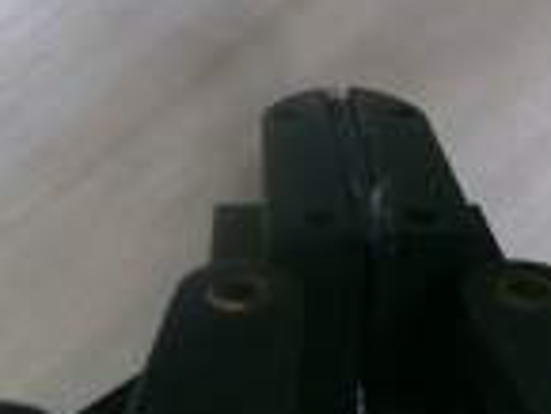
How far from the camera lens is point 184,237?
5.54 inches

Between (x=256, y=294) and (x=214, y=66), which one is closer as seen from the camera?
(x=256, y=294)

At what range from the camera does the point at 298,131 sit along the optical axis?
0.101 metres

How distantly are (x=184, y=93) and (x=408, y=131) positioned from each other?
0.160 ft

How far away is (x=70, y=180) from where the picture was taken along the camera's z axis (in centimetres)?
13.5

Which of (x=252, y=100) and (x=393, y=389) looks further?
(x=252, y=100)

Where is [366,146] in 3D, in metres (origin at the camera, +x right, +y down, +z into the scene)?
(0.010, -0.007, 0.095)

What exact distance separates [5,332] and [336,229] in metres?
0.080

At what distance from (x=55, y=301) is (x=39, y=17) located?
1.87 inches

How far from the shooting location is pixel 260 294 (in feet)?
0.245

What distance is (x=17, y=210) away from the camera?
13.5 centimetres

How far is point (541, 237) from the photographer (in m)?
0.153

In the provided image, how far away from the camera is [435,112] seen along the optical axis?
0.143 metres

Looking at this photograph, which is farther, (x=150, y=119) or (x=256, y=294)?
(x=150, y=119)

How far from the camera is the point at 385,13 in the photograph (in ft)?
0.449

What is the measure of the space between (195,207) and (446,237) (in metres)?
0.066

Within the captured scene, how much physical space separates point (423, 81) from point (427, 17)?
1.1cm

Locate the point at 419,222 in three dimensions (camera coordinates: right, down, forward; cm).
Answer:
(1.4, 0.1, 8.3)

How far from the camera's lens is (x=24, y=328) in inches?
5.52

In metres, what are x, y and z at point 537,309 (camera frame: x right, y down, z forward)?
(0.022, 0.009, 0.072)

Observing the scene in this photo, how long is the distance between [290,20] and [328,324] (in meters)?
0.066
